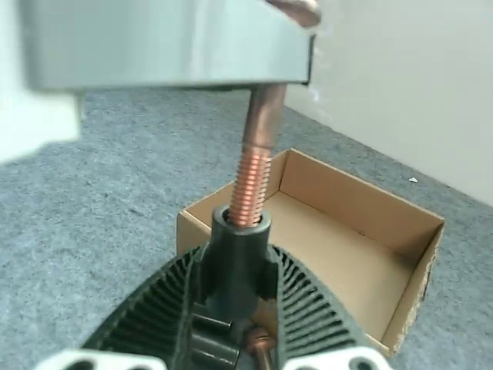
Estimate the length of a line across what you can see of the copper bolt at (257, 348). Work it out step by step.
Actual size ~ 1.5 cm
Edges: (246, 348), (270, 348)
Apparent size = 270 - 246 = 24 px
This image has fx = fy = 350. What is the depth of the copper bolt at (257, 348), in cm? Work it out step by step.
Distance from the camera = focal length * actual size / apparent size = 350 * 1.5 / 24 = 21.9 cm
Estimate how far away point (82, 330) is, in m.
0.217
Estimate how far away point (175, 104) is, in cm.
51.7
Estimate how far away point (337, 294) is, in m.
0.266
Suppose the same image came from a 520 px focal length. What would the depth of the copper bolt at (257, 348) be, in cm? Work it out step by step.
Distance from the camera = focal length * actual size / apparent size = 520 * 1.5 / 24 = 32.5 cm
